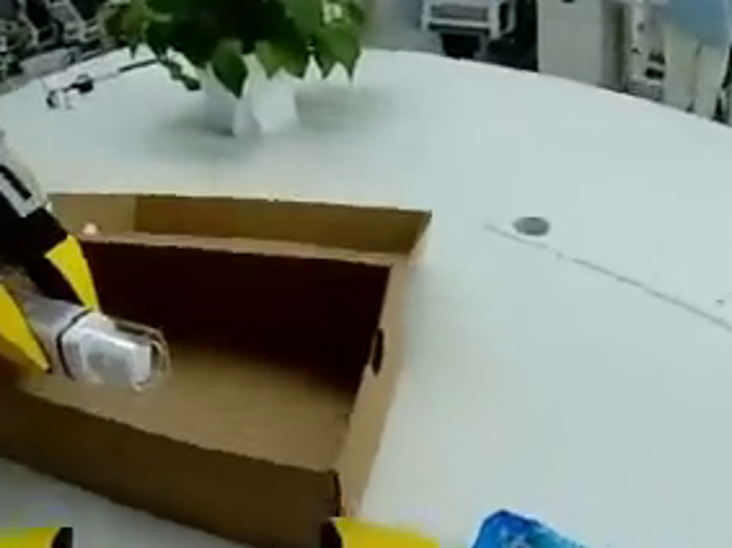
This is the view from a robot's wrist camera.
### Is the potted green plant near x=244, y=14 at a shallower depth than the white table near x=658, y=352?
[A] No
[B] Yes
[A]

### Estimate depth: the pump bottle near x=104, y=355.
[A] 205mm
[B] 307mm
[A]

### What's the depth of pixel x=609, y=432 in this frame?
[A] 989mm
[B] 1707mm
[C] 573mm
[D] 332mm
[D]

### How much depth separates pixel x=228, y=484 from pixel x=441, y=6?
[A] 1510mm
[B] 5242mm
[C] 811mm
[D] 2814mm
[D]

